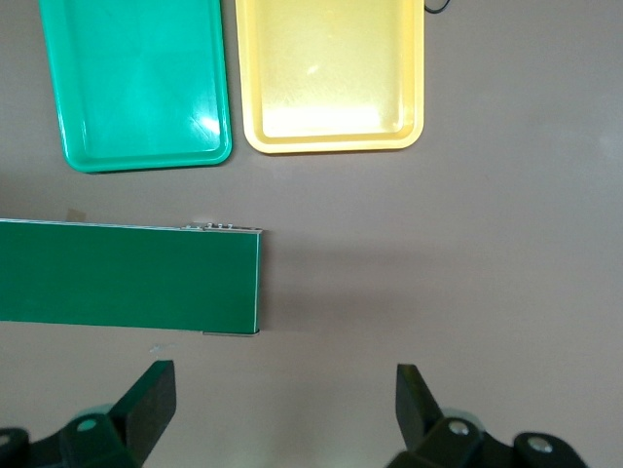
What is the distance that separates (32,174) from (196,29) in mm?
340

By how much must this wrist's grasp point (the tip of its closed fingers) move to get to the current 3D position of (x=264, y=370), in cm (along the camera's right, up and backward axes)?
(-7.3, -16.8, -47.3)

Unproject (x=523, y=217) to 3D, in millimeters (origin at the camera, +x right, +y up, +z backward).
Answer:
(336, 28, -601)

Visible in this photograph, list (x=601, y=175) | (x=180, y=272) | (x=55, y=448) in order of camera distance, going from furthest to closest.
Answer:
(x=601, y=175), (x=180, y=272), (x=55, y=448)

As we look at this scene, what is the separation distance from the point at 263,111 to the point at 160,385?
50.0 centimetres

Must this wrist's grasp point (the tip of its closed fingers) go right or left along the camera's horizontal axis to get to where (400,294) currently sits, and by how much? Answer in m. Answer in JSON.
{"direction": "right", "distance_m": 0.153}

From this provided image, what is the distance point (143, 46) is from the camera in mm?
558

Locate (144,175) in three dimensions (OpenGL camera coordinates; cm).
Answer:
(-26.5, 9.3, -58.6)

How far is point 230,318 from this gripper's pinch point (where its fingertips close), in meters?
0.410

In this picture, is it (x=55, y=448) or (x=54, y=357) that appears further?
(x=54, y=357)

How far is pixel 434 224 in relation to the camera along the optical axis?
60.2 cm

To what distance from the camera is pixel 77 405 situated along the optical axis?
2.117 feet

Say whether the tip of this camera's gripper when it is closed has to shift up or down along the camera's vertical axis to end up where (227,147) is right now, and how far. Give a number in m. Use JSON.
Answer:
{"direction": "up", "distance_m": 0.191}

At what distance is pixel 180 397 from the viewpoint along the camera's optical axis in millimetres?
644

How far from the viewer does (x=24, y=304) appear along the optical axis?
54.5 centimetres

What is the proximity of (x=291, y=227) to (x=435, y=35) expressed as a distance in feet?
1.186

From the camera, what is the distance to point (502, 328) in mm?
629

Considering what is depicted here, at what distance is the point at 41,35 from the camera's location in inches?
21.78

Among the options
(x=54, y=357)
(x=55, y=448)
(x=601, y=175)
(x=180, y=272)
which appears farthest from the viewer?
(x=54, y=357)

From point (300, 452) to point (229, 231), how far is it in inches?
16.58

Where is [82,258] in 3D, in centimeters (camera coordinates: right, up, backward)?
(-33.3, -3.3, -53.7)

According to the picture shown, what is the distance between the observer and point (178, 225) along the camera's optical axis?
59.9 cm

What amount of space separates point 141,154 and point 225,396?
1.385 ft

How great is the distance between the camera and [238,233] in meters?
0.536

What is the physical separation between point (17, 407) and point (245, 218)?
51.9 cm

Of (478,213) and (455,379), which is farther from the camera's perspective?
(455,379)
